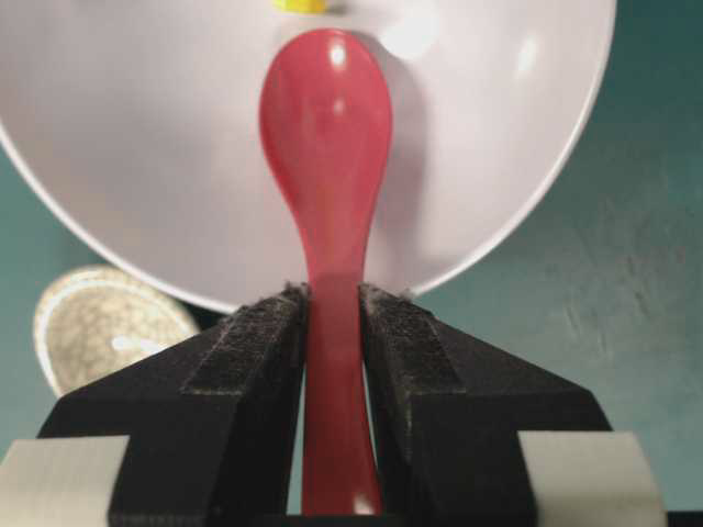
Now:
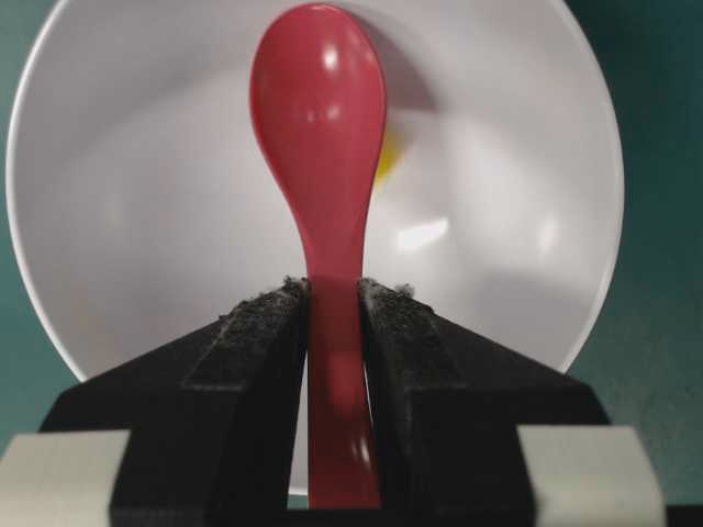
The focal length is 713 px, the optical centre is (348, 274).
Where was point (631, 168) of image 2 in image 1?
out of view
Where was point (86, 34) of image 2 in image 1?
out of view
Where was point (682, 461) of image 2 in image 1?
[677, 282]
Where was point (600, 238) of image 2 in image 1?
[593, 26]
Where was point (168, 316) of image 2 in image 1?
[129, 131]
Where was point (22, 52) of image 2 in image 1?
out of view
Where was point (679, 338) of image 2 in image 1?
[682, 152]
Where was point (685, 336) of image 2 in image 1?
[689, 149]
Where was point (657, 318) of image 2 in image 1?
[659, 130]
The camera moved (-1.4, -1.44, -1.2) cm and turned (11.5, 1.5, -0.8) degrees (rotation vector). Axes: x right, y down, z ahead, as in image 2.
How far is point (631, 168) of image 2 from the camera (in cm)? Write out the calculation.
In image 1: out of view, so can't triangulate
Depth by eye ≈ 25.4 cm
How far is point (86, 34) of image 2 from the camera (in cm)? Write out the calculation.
In image 1: out of view, so can't triangulate
Depth by eye ≈ 19.6 cm
